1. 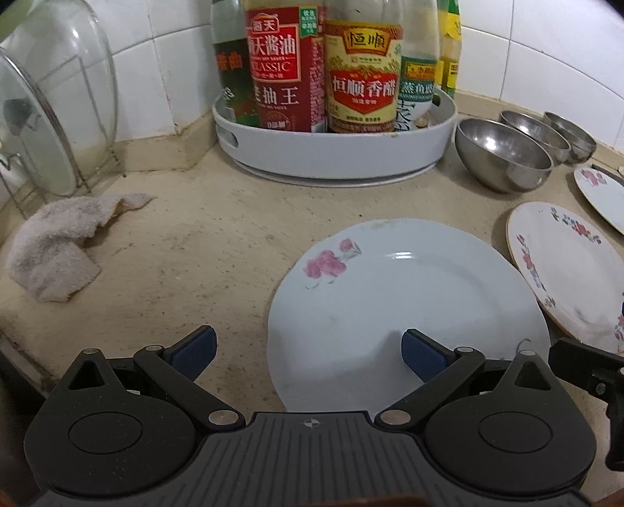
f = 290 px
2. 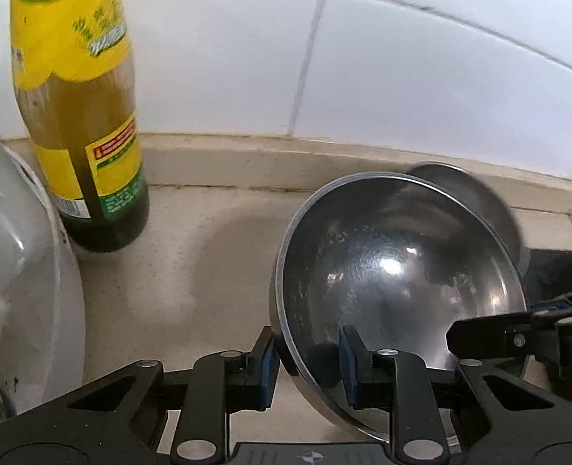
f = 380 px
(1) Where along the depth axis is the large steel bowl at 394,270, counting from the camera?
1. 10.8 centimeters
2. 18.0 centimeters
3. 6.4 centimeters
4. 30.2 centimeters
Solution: 2.
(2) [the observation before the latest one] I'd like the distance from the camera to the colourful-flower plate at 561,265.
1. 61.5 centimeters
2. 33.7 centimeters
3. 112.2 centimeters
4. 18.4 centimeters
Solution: 4.
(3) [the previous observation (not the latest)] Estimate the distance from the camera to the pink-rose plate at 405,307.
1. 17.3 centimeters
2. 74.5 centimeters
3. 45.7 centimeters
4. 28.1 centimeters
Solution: 1.
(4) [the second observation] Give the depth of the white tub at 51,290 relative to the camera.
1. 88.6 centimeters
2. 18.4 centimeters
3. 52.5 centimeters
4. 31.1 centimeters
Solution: 2.
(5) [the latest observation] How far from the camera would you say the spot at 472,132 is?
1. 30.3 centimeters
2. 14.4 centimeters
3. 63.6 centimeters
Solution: 1.
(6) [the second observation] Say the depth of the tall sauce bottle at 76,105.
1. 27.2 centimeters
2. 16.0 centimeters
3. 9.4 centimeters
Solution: 2.
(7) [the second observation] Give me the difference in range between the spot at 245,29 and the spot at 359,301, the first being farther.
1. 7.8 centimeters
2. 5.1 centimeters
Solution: 2.
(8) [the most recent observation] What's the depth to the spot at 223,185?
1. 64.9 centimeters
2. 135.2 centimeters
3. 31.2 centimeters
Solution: 3.
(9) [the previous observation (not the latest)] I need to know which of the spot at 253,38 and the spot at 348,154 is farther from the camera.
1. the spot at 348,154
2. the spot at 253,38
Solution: 1.
